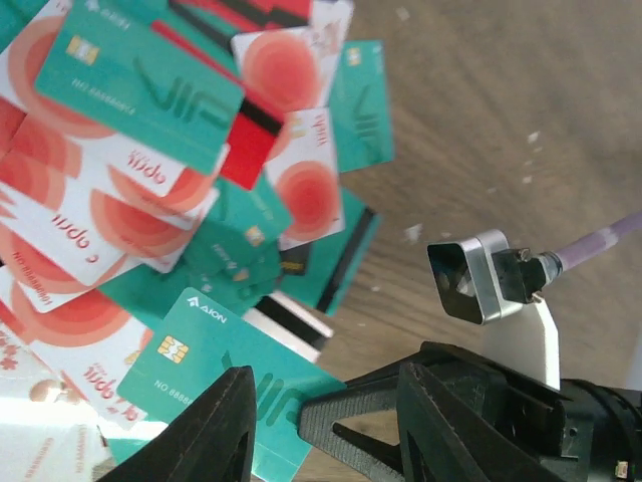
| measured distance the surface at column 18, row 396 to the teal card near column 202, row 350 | 9.7 cm |
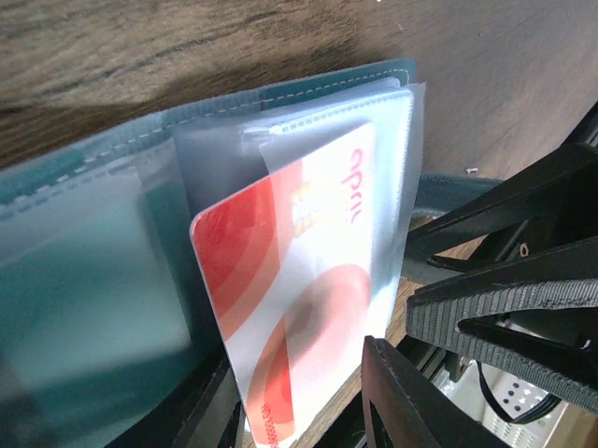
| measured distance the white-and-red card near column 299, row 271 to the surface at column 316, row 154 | 2.7 cm |
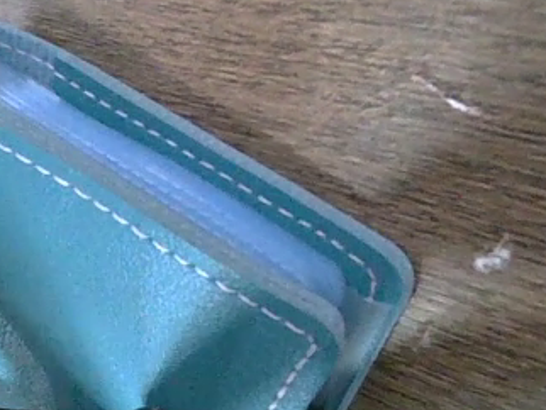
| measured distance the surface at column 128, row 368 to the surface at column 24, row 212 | 2.6 cm |
